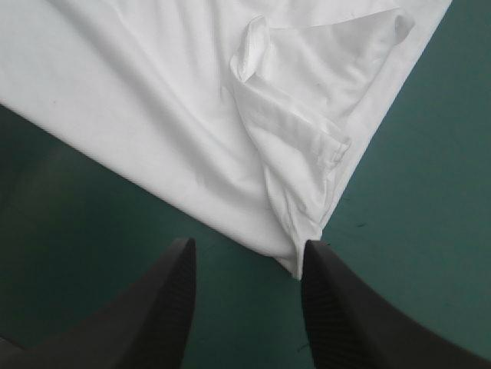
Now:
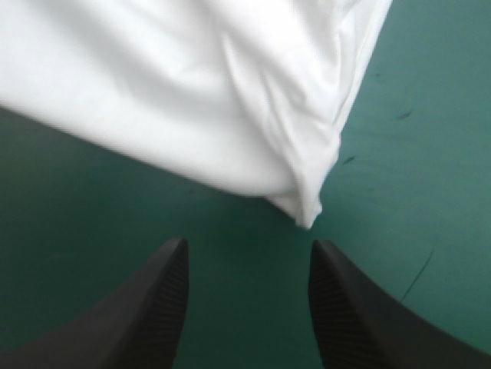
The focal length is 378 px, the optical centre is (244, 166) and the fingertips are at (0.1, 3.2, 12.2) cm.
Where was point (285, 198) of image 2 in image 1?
[287, 260]
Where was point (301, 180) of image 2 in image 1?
[298, 251]
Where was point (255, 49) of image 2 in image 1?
[282, 178]
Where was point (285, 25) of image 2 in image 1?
[299, 170]
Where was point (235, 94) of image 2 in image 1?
[267, 197]
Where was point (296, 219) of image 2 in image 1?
[292, 273]
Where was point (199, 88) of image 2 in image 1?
[246, 189]
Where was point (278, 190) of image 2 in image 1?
[284, 254]
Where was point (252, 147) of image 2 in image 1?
[272, 227]
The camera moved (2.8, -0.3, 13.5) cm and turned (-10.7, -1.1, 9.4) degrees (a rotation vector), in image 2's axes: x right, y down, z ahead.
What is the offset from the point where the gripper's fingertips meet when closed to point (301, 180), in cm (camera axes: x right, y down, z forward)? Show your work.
In image 1: (298, 251)
Lens distortion: small, but the shift is too small to rely on once the turn is undone
Depth by eye ≈ 15.3 cm
Right of the camera = (x - centre x) × depth / focal length = (301 - 244) × 15.3 / 378 = 2.3 cm
Down from the camera = (y - centre y) × depth / focal length = (180 - 166) × 15.3 / 378 = 0.6 cm
From the fingertips = (right, down, depth) - fingertips = (2.3, 0.6, 15.3) - (0.1, 3.2, 12.2) = (2.2, -2.6, 3.1) cm
Would the fingertips close on that exact spot? no
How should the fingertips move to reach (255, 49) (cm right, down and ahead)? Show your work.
In image 1: (282, 178)
Lens distortion: small
With the camera's turn undone = (282, 178) rotated by (10.7, 1.1, -9.4) degrees = (286, 100)
Disparity in y = 100 - 49 = 51 px
Pixels from centre = 100 - 166 = -66 px
Depth = (focal length × move down - pixels from centre × move ahead) / disparity = (378 × (-0.3) - (-66) × 13.5) / 51 = (-113.4 - (-891)) / 51 = 777.6 / 51 = 15.2 cm
Right of the camera = (x - centre x) × depth / focal length = (255 - 244) × 15.2 / 378 = 0.4 cm
Down from the camera = (y - centre y) × depth / focal length = (49 - 166) × 15.2 / 378 = -4.7 cm
From the fingertips = (right, down, depth) - fingertips = (0.4, -4.7, 15.2) - (0.1, 3.2, 12.2) = (0.3, -7.9, 3.0) cm
Would the fingertips close on that exact spot? no
